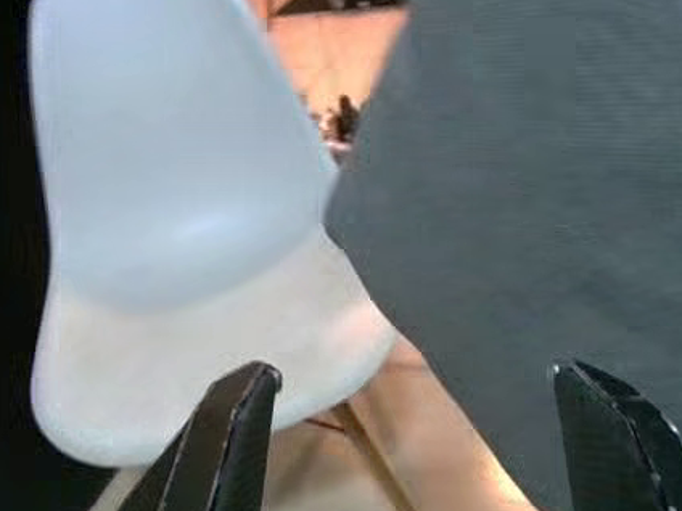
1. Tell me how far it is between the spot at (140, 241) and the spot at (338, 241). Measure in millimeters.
556 millimeters
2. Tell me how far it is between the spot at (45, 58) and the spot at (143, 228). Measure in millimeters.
234 millimeters
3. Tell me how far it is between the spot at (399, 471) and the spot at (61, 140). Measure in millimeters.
654 millimeters
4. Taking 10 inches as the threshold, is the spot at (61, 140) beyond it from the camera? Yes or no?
yes
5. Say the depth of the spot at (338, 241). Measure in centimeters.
37.9 centimeters
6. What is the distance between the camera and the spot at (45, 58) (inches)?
33.1 inches
